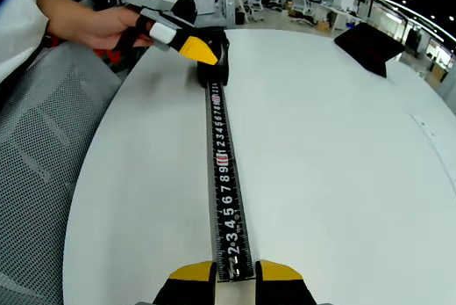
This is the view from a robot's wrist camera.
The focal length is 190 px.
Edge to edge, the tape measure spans 1.0 inches.
